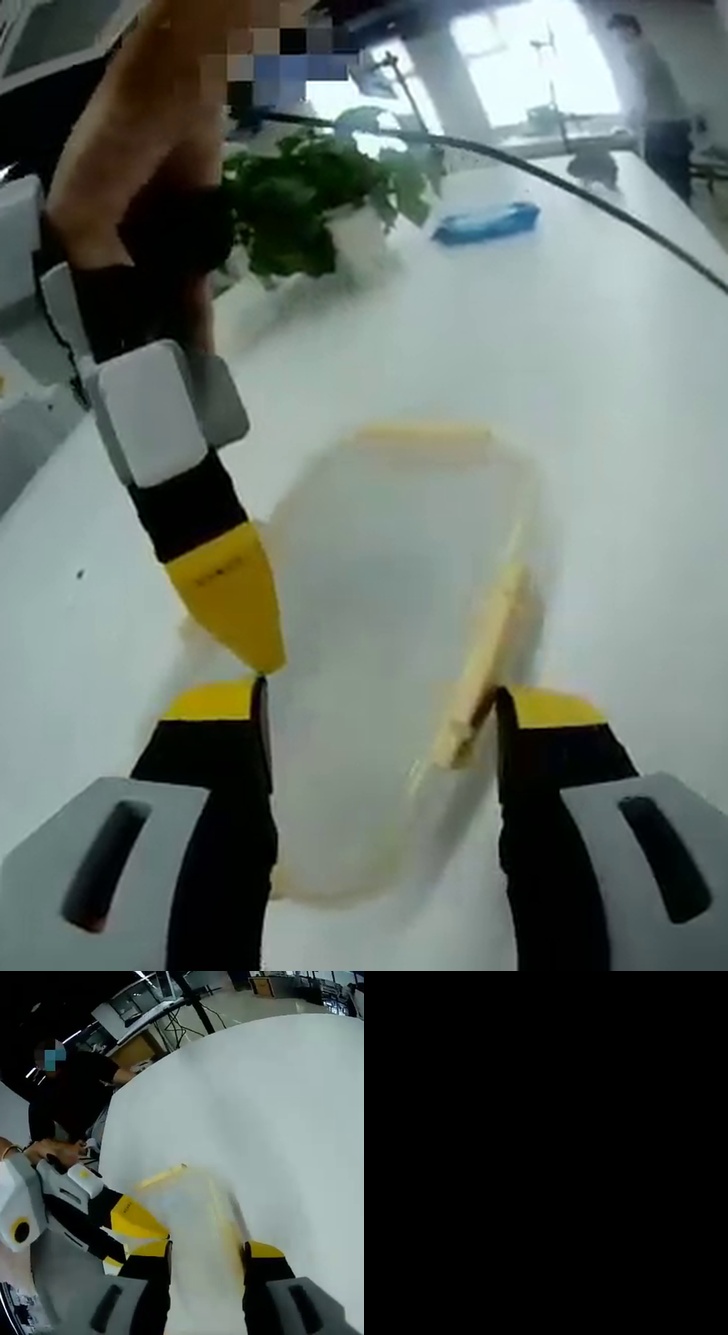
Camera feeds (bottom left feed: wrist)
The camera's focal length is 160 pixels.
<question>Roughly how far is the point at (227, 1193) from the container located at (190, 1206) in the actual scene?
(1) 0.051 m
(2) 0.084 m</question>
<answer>1</answer>
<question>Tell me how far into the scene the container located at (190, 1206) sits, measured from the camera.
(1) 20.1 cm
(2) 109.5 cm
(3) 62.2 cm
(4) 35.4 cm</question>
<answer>1</answer>
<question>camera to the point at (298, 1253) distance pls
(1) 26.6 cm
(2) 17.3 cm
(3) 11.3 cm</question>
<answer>3</answer>
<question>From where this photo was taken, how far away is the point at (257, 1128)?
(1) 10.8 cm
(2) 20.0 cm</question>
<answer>2</answer>
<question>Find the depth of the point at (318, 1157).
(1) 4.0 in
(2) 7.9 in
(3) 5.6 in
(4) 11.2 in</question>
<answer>3</answer>
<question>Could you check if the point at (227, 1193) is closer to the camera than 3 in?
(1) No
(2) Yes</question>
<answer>1</answer>
